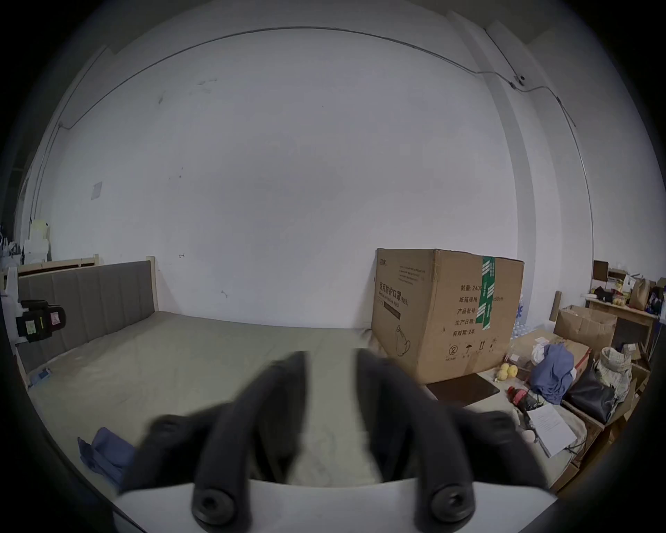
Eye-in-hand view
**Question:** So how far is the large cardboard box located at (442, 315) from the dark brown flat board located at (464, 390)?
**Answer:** The large cardboard box located at (442, 315) and the dark brown flat board located at (464, 390) sit about 32.0 cm from each other.

